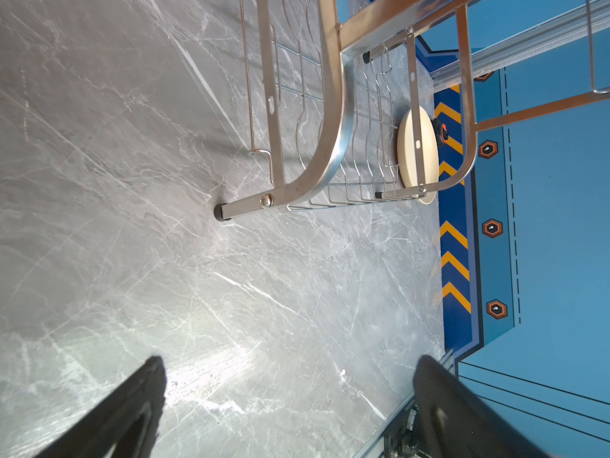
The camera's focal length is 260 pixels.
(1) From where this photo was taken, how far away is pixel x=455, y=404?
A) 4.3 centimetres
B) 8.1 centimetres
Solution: B) 8.1 centimetres
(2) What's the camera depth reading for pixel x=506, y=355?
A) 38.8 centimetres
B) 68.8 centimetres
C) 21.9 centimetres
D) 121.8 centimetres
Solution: B) 68.8 centimetres
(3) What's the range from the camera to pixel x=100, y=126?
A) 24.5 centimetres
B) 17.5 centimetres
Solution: B) 17.5 centimetres
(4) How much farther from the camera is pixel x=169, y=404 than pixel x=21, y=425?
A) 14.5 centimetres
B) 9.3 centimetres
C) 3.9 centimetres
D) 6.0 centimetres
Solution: D) 6.0 centimetres
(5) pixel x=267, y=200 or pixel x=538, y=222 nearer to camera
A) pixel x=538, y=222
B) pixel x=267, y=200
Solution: B) pixel x=267, y=200
